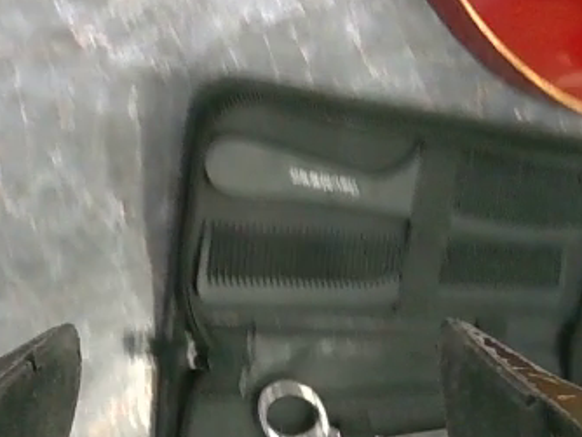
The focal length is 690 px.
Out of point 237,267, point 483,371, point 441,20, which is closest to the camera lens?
point 483,371

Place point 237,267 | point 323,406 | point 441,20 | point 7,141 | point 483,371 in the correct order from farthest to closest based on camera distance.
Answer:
point 441,20 → point 323,406 → point 237,267 → point 7,141 → point 483,371

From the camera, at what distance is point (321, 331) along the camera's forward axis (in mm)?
281

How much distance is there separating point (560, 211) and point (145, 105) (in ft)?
0.664

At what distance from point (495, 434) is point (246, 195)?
156 millimetres

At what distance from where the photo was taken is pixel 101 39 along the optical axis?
253mm

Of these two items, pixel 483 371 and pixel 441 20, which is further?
pixel 441 20

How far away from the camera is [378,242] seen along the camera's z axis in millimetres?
286

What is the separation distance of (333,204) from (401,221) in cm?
3.5

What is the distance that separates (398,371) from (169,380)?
0.105m

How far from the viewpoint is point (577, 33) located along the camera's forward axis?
1.182ft

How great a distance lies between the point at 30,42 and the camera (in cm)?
24.1

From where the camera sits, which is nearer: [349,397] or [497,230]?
[349,397]

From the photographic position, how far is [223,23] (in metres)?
0.276

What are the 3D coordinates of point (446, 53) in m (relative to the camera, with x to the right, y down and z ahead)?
(0.073, -0.077, 0.327)

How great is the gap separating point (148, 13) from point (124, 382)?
0.459ft

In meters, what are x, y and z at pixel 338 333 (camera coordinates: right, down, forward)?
(0.020, 0.049, 0.286)

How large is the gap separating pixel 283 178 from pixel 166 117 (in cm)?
5.1

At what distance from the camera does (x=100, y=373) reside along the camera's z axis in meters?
0.246

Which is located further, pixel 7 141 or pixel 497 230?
pixel 497 230

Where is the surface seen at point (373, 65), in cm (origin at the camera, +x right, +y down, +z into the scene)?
(3.6, -6.7, 30.8)

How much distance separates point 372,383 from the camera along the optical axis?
0.295 metres

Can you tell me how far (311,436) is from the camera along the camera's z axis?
0.272 metres
